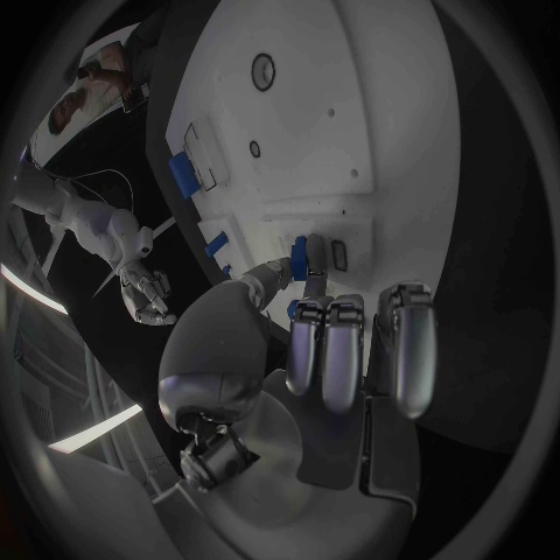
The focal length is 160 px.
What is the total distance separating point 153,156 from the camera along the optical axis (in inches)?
13.65

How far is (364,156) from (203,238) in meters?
0.414

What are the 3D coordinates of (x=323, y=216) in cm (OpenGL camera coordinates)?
(3.2, 4.0, -11.7)

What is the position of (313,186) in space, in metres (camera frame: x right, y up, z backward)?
(0.021, 0.053, -0.103)

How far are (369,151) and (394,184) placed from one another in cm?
2.3

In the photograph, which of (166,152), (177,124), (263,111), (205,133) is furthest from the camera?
(166,152)

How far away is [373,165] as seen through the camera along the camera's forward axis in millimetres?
75

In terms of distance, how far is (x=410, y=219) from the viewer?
7.7 centimetres

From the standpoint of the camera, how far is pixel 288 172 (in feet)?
0.358

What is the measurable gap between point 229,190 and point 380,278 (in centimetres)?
18.9

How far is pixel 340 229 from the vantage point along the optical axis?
0.108m

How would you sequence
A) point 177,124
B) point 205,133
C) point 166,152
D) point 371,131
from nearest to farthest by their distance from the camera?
point 371,131 < point 205,133 < point 177,124 < point 166,152

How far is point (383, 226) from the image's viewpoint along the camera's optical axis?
0.304 feet

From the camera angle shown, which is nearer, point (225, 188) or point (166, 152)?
point (225, 188)

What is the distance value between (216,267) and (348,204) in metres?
0.430

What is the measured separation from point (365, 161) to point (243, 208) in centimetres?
15.2

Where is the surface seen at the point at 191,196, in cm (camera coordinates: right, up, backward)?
(-18.8, 13.9, -28.0)

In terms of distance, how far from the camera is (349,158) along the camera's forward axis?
76mm

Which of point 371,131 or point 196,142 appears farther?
point 196,142

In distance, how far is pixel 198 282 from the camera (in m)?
1.082

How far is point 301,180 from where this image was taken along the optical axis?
107 mm

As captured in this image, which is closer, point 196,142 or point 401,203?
point 401,203

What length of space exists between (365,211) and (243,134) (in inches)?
4.40
